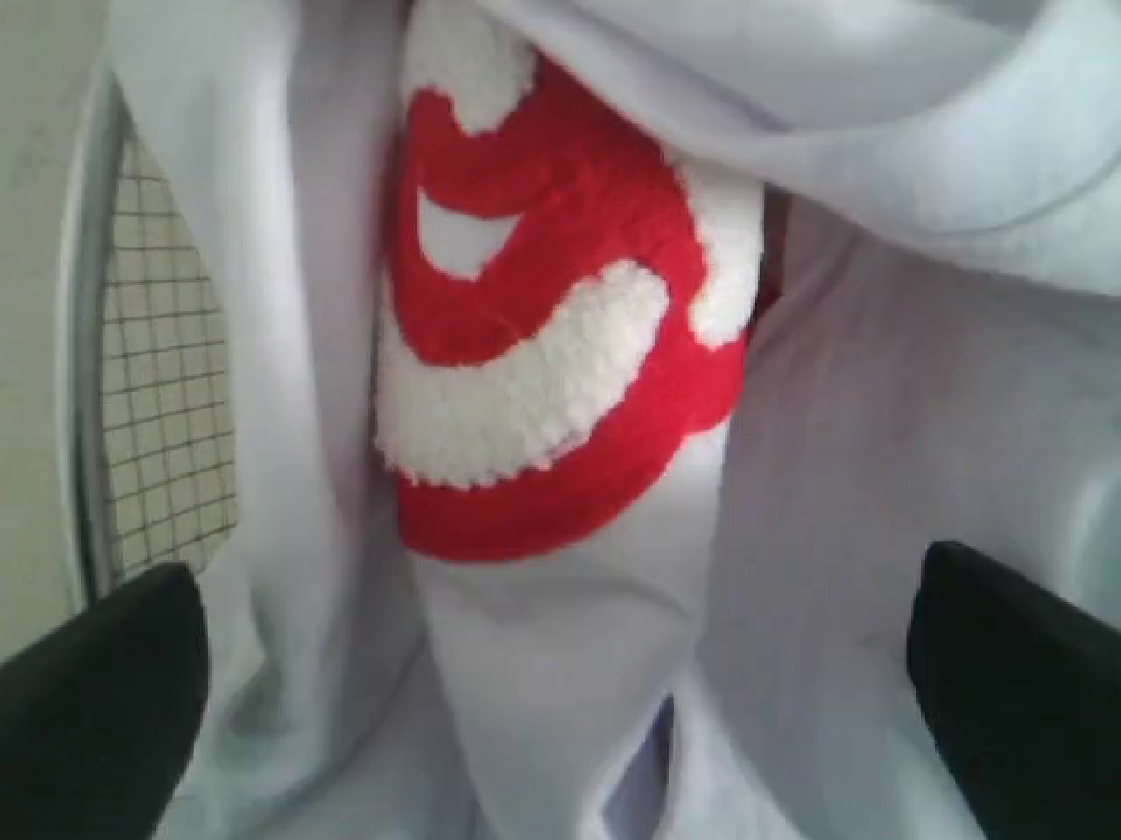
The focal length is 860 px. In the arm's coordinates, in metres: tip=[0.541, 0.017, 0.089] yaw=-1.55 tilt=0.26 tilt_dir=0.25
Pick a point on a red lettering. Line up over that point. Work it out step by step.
Red lettering: at (547, 511)
Spot straight below the gripper: (553, 613)
Offset right in the picture ≈ -0.002 m
Offset up in the picture ≈ 0.016 m
Picture right, in the arm's axes = (cos(yaw), sin(yaw)) = (cos(-1.55), sin(-1.55)) = (0.021, -1.000)
Picture up, in the arm's axes = (-sin(yaw), cos(yaw)) = (1.000, 0.021)
Move = offset right · picture right + offset up · picture up = -0.002 · (0.021, -1.000) + 0.016 · (1.000, 0.021) = (0.016, 0.002) m
Goal = tip + move = (0.541, 0.017) + (0.016, 0.002) = (0.557, 0.019) m
Distance to move = √(0.016² + 0.002²) = 0.016 m
Lined up already (within 0.02 m)? 0.016 < 0.02, so yes
